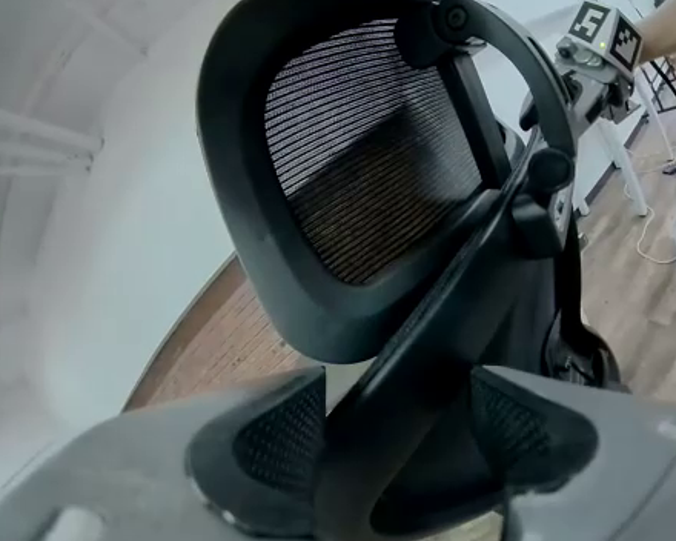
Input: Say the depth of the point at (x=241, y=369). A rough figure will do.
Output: 153 cm
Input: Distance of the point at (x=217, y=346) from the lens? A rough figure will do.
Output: 149 cm
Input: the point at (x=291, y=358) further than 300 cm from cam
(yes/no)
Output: No
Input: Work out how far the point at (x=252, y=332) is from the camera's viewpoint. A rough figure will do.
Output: 145 cm
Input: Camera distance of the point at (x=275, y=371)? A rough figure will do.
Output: 152 cm
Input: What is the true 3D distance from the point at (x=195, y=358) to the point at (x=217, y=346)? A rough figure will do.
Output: 22 cm
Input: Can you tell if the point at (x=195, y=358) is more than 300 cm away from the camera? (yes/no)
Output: No
